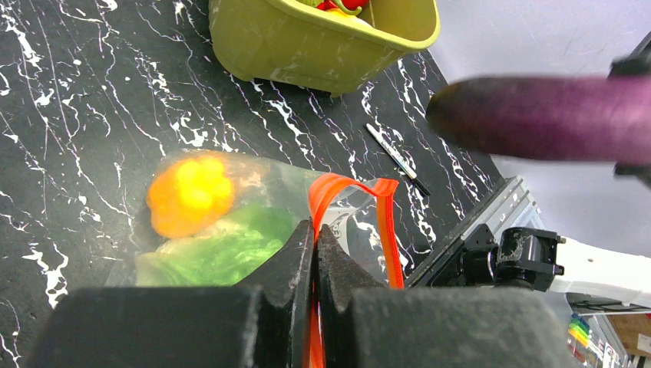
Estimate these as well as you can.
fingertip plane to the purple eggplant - 35 millimeters
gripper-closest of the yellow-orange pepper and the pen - The yellow-orange pepper
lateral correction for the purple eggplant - 109 millimeters right
